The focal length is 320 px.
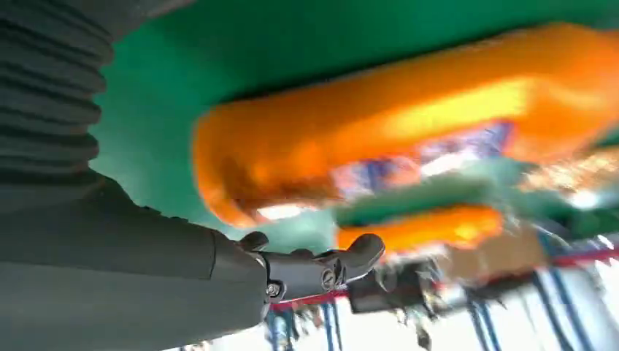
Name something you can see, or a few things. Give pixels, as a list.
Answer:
- bottle (409,131)

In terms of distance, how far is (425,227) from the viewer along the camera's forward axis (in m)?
0.503

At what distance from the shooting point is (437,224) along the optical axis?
499mm

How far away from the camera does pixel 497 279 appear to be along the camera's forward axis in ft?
2.437

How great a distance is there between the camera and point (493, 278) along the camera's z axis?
746mm

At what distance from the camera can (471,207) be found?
1.644ft
